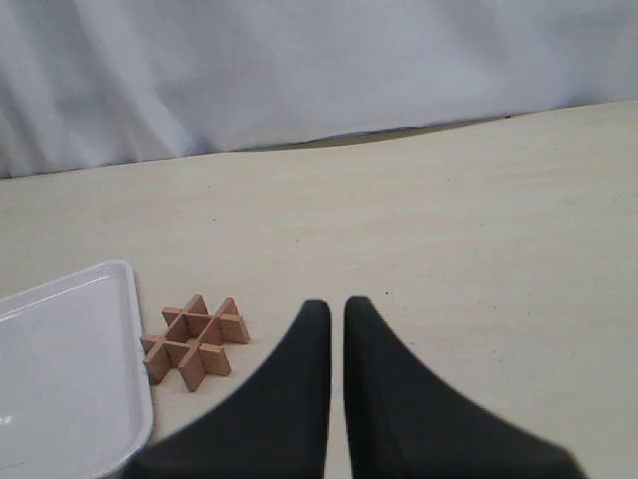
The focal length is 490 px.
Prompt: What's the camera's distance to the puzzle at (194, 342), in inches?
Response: 14.9

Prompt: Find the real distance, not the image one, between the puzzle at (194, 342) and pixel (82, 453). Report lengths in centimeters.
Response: 10.1

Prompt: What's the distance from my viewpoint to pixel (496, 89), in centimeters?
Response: 65.2

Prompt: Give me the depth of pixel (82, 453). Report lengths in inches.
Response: 13.3

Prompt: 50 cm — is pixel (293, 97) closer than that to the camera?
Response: No

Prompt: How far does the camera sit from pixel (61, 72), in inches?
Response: 27.8

